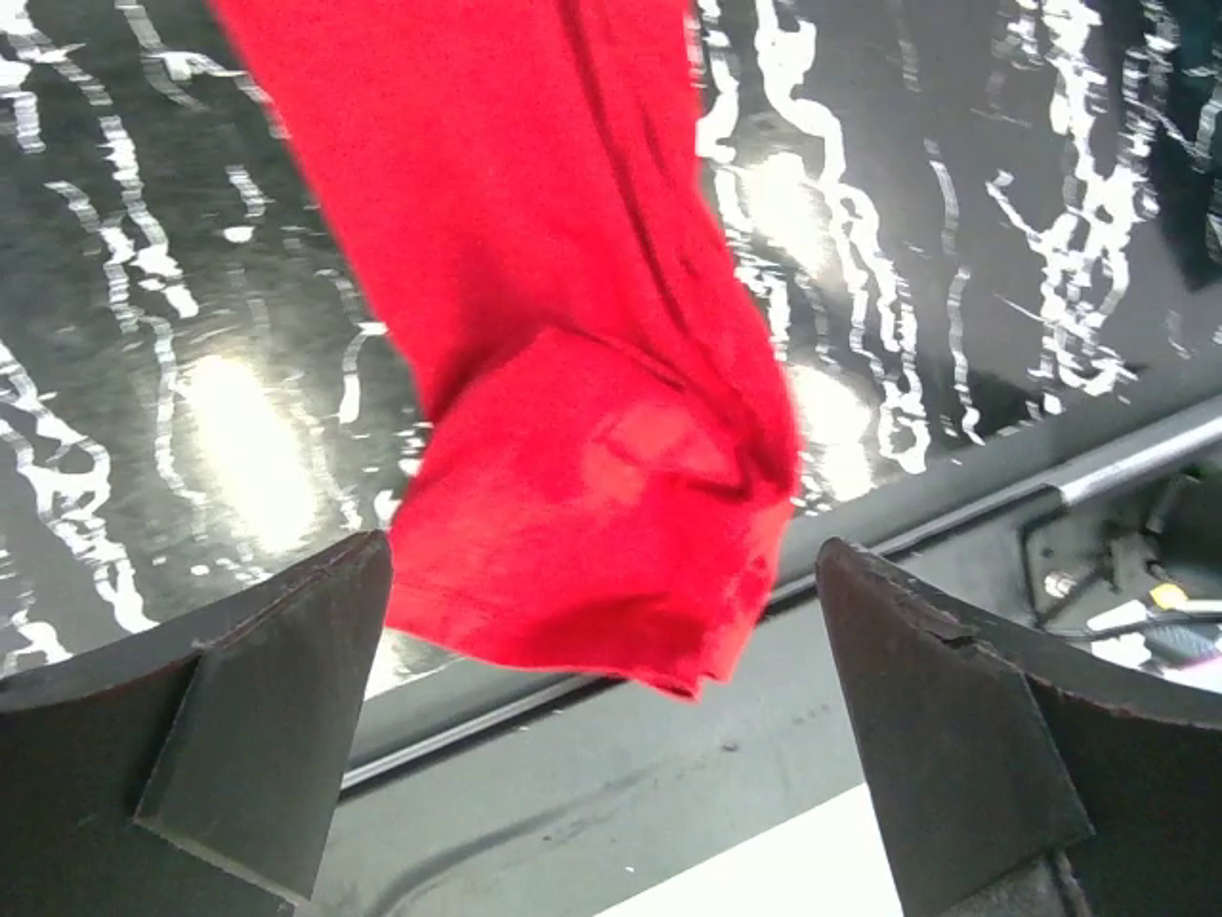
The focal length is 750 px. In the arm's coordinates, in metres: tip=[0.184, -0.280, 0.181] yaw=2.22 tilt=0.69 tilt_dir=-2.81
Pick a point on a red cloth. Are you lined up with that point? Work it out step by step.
Red cloth: pixel (493, 151)
Going straight down, the gripper lands at: (509, 432)
Error right in the image ≈ -0.004 m
Error up in the image ≈ 0.107 m
Image right, in the arm's axes = (cos(yaw), sin(yaw)) = (cos(2.22), sin(2.22)) = (-0.605, 0.797)
Image up, in the arm's axes = (-sin(yaw), cos(yaw)) = (-0.797, -0.605)
Move = error right × image right + error up × image up = -0.004 × (-0.605, 0.797) + 0.107 × (-0.797, -0.605) = (-0.083, -0.068) m
New position = tip + move = (0.184, -0.280) + (-0.083, -0.068) = (0.101, -0.348) m
Distance to move = √((-0.083)² + (-0.068)²) = 0.107 m
Lined up (within 0.02 m)? 0.107 ≥ 0.02, so no
